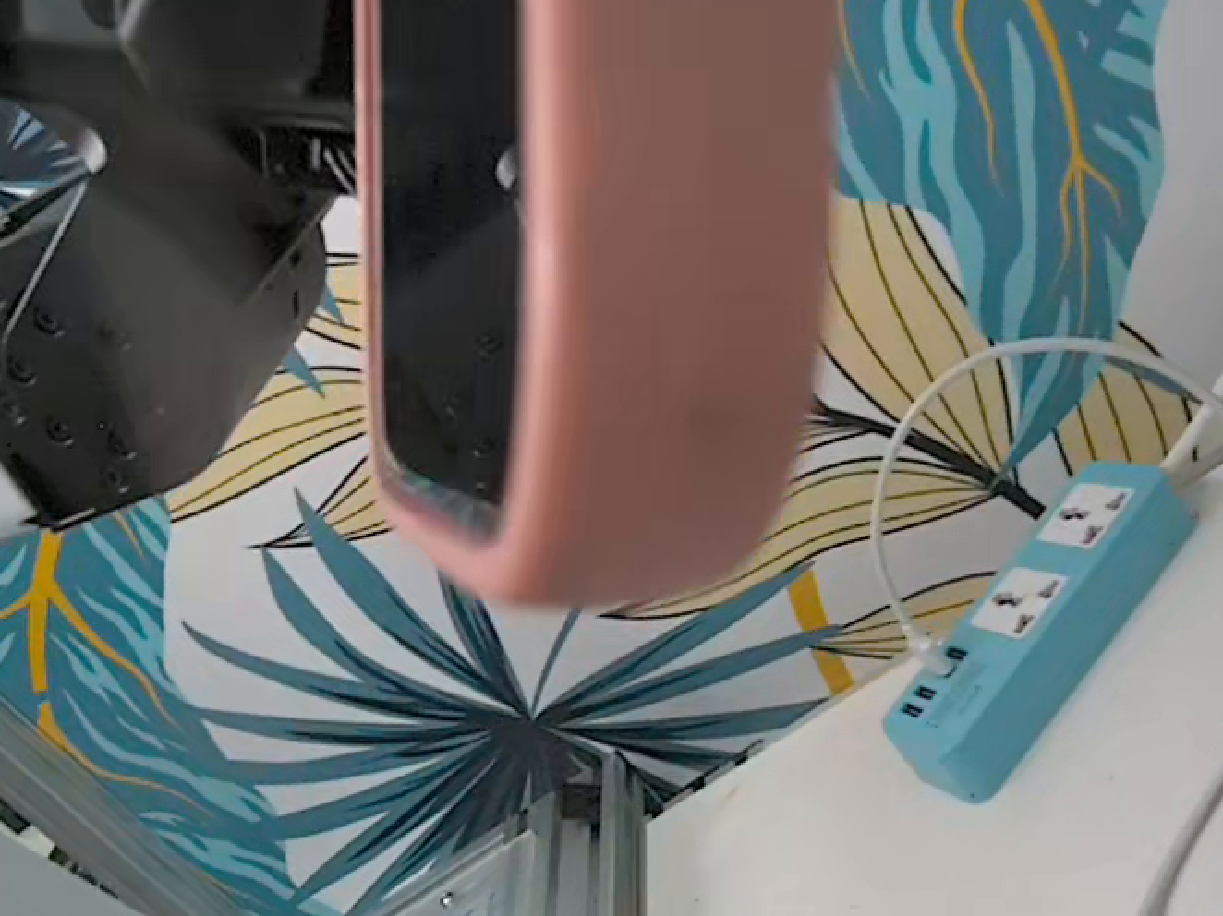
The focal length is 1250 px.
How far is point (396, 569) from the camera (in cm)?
71.2
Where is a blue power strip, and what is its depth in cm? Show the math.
Position in the image: (967, 719)
Edge pixels: (923, 776), (1153, 468)
Size in pixels = √((1153 − 923)² + (776 − 468)²) = 384 px
Actual size ≈ 16.4 cm
Depth = focal length × actual size / size in pixels = 1250 × 16.4 / 384 = 53.4 cm
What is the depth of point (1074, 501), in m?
0.568
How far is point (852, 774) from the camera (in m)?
0.597
